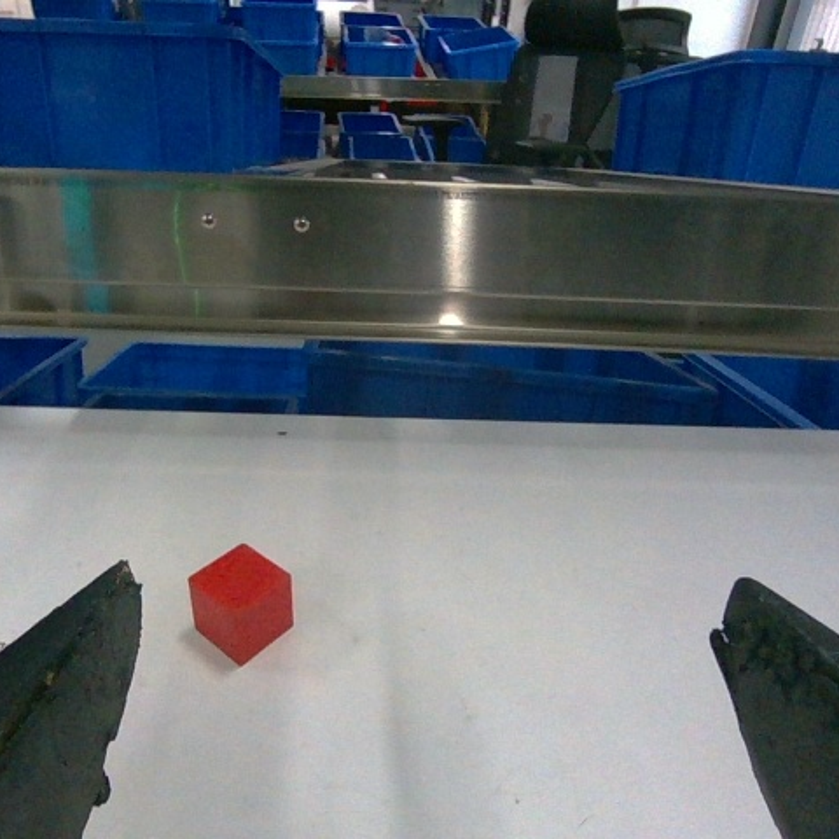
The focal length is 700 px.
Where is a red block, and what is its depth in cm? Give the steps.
Pixel: (242, 593)
Opposite edges: (202, 632), (282, 570)
Size in pixels = sqrt((282 - 202)^2 + (632 - 570)^2) = 101 px
Real size: about 4.8 cm
Distance = focal length * real size / size in pixels = 700 * 4.8 / 101 = 33.3 cm
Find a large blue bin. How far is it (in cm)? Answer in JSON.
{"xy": [76, 95], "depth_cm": 84.4}
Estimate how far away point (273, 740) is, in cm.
29.0
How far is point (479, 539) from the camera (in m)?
0.41
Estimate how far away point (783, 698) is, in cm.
8.6
